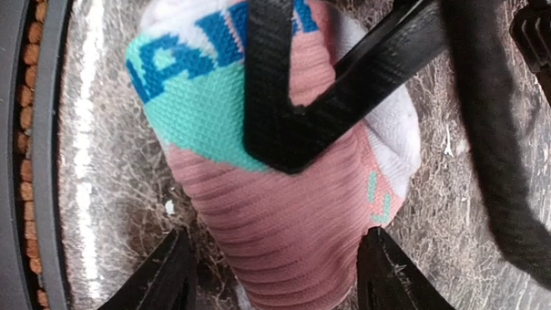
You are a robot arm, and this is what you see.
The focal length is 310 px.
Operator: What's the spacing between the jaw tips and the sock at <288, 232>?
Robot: 0.4 inches
